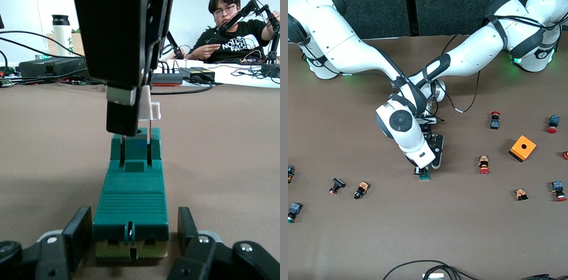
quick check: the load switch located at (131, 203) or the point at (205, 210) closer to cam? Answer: The load switch located at (131, 203)
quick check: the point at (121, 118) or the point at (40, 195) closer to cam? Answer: The point at (121, 118)
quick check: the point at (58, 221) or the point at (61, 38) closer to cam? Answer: The point at (58, 221)
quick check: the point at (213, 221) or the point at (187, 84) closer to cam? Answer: The point at (213, 221)
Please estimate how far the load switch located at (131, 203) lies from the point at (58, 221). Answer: 0.065 m
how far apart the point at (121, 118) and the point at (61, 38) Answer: 0.973 m
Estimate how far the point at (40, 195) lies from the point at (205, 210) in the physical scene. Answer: 0.139 m
